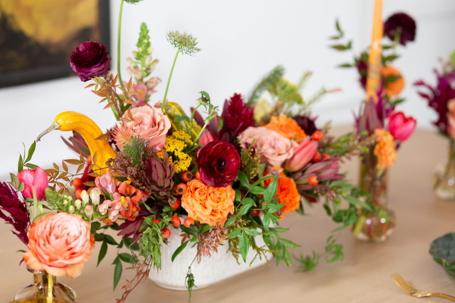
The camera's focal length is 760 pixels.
Operator: How far away from the viewer does the peach rose at pixel [59, 244] sit?
[A] 35.3 inches
[B] 8.1 inches
[C] 16.9 inches
[D] 73.5 inches
Robot: [A]
Operator: Relative to the white ceramic vase at pixel [203, 268], how far back does the floral arrangement at pixel [380, 115] sit?
[A] 5.9 inches
[B] 8.7 inches
Robot: [B]
Operator: Can you tell how far the glass bud vase at pixel [377, 198] is from the camera?
[A] 28.9 inches
[B] 53.2 inches
Robot: [B]
Operator: the depth at the yellow gourd at pixel [87, 135]?
[A] 24.9 inches
[B] 9.4 inches
[C] 40.7 inches
[D] 15.3 inches
Robot: [C]
Operator: Compute the depth of the surface at [328, 174] in camera coordinates.
[A] 23.7 inches
[B] 168.2 inches
[C] 87.5 inches
[D] 45.5 inches
Robot: [D]
